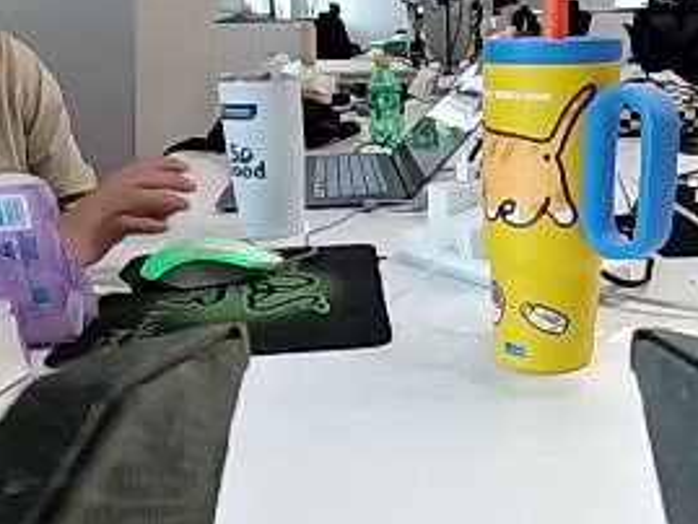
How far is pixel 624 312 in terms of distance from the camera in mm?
591

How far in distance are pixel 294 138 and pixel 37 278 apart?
33.9 centimetres

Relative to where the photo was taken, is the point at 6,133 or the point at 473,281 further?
the point at 6,133

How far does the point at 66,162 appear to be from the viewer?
1.10 metres

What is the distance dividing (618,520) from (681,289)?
1.136 feet

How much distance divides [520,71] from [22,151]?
775mm

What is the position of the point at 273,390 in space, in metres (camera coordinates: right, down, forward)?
(-0.047, 0.081, 0.498)

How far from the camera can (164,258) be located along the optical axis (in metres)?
0.73

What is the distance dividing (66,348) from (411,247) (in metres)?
0.32

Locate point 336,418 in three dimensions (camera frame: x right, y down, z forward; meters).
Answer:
(-0.007, 0.092, 0.457)

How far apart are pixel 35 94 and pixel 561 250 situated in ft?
2.67

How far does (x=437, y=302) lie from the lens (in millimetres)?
636

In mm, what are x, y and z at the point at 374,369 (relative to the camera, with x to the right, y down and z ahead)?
(18, 72, 518)

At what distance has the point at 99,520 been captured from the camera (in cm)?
6.5

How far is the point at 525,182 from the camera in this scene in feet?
1.52

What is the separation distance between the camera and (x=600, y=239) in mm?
453

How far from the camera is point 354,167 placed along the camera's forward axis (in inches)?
46.33

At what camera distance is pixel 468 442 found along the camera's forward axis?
41.8 cm

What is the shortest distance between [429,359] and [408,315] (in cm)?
8.6
